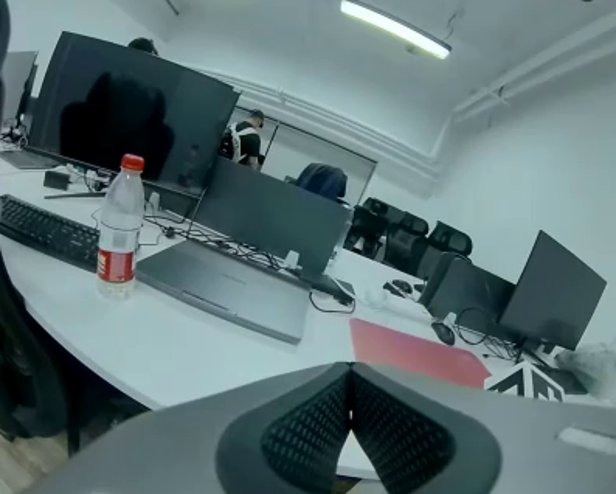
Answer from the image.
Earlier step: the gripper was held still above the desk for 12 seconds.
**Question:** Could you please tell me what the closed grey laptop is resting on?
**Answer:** On the white desk

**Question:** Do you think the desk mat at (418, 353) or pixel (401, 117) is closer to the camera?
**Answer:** the desk mat at (418, 353)

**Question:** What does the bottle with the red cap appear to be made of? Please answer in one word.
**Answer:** Plastic

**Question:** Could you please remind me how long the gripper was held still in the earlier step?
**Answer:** The gripper was held still for 12 seconds.

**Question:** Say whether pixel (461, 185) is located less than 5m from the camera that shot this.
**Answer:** yes

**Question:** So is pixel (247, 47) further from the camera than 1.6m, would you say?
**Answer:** yes

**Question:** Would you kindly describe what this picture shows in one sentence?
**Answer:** The picture shows an office with white desks holding monitors, a keyboard, a closed laptop, a bottle and a red mat, with people and black chairs in the background.

